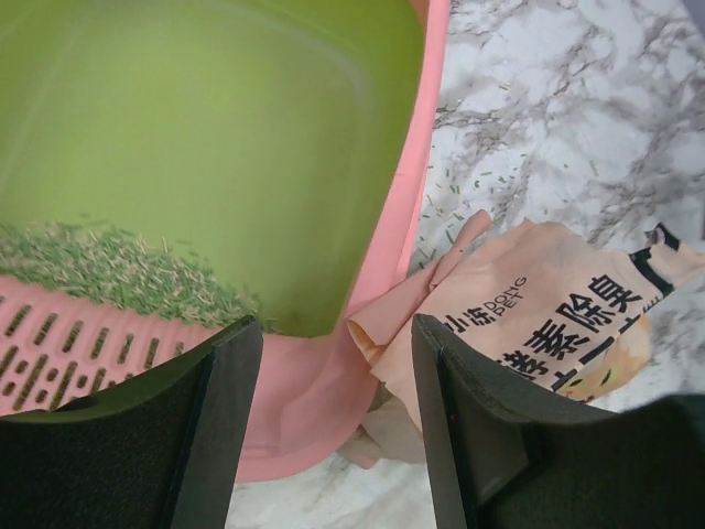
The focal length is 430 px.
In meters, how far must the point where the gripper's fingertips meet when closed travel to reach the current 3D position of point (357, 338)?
0.06

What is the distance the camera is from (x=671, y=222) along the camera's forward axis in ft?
1.55

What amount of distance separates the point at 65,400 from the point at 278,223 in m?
0.18

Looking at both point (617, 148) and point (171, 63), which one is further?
point (617, 148)

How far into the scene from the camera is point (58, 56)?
29.9 cm

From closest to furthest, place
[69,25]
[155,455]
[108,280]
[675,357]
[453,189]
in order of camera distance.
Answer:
[155,455] < [108,280] < [69,25] < [453,189] < [675,357]

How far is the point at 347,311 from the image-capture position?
0.22 metres

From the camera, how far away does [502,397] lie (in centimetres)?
7.7

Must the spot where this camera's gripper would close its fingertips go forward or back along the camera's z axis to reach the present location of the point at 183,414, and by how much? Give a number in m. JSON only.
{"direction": "back", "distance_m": 0.068}

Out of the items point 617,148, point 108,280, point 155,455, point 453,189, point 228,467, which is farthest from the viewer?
point 617,148

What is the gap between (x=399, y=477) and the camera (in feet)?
1.07

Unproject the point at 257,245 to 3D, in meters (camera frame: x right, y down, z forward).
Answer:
(-0.074, -0.019, 0.323)

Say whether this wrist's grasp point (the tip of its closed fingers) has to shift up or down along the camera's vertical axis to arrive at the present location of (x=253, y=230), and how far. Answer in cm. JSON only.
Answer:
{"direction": "up", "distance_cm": 4.8}

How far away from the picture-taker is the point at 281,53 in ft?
1.17

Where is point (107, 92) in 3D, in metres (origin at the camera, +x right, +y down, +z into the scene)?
(-0.181, -0.129, 0.310)

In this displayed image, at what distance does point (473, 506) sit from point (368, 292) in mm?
153

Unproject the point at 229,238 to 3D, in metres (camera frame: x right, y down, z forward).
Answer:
(-0.093, -0.023, 0.318)

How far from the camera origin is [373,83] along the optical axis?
36.7 centimetres

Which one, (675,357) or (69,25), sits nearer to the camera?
(69,25)

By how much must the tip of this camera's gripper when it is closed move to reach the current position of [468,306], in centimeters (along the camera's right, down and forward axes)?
(6.4, 0.0, 7.1)

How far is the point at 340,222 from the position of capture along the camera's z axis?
0.34 meters

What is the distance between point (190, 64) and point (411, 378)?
0.29 meters

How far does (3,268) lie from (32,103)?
11.4 centimetres

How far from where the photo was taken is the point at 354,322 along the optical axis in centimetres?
21.0

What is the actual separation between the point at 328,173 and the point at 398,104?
7.7 centimetres

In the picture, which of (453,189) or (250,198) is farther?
(453,189)

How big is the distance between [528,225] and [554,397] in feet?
0.69
